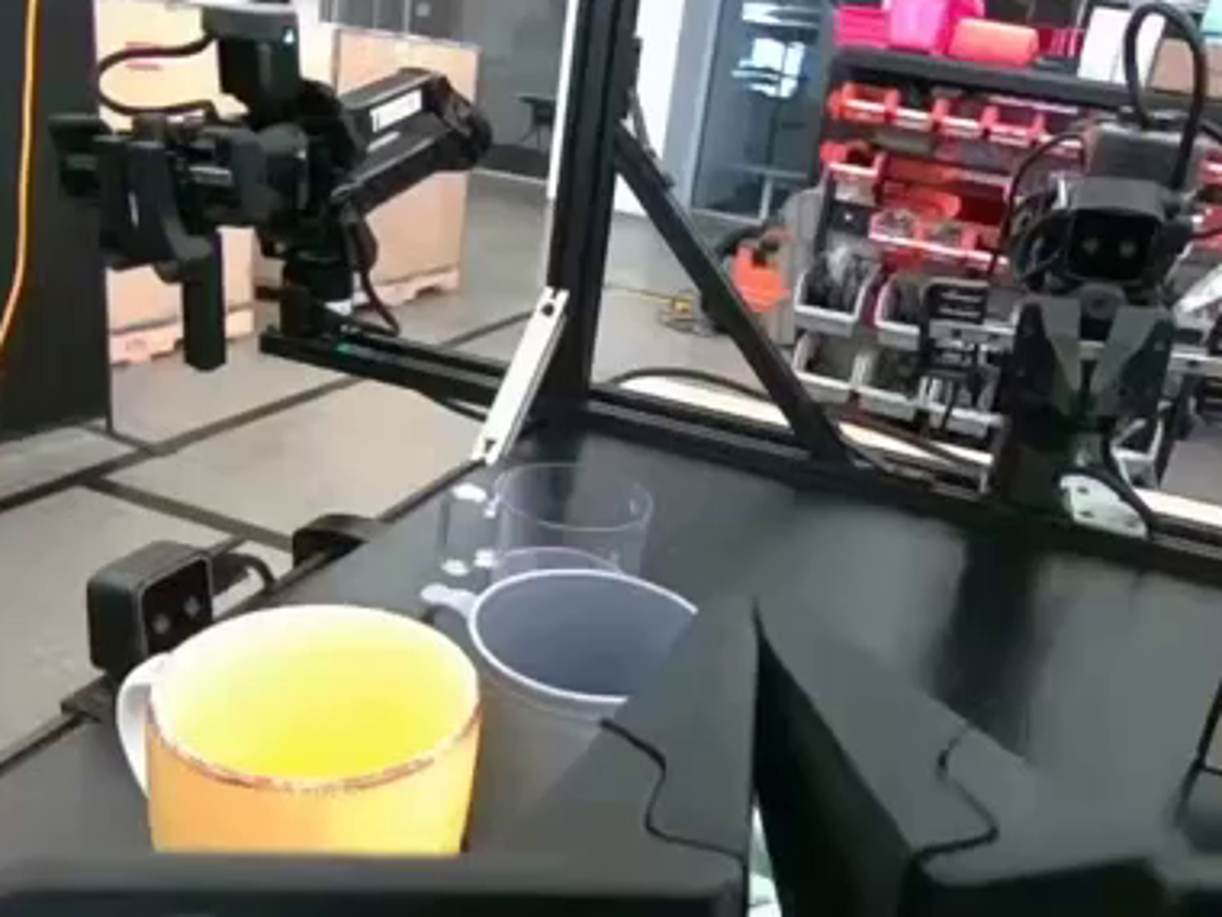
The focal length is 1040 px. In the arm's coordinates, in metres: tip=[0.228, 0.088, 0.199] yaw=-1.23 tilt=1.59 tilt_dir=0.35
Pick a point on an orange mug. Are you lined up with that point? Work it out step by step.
Orange mug: at (300, 725)
Where the gripper would land if lowered vertically: below the image
Error right in the image ~ -0.101 m
Error up in the image ~ 0.168 m
Image right, in the arm's axes = (cos(yaw), sin(yaw)) = (cos(-1.23), sin(-1.23)) = (0.334, -0.942)
Image up, in the arm's axes = (-sin(yaw), cos(yaw)) = (0.942, 0.334)
Move = error right * image right + error up * image up = -0.101 * (0.334, -0.942) + 0.168 * (0.942, 0.334) = (0.125, 0.151) m
Target = tip + move = (0.228, 0.088) + (0.125, 0.151) = (0.353, 0.239) m
Length of the move = sqrt(0.125**2 + 0.151**2) = 0.196 m
Lined up (within 0.02 m)? 0.196 >= 0.02, so no
